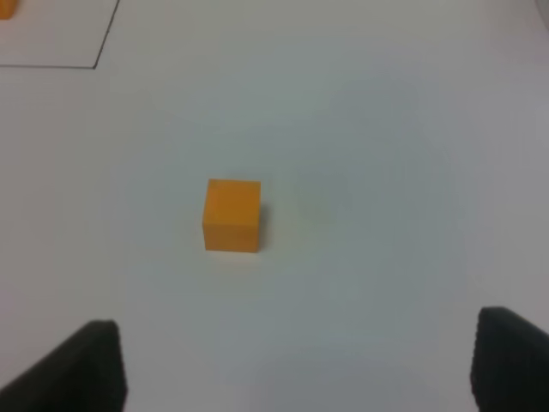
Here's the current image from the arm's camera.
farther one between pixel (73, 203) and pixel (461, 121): pixel (461, 121)
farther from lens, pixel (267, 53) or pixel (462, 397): pixel (267, 53)
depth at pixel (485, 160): 0.47 metres
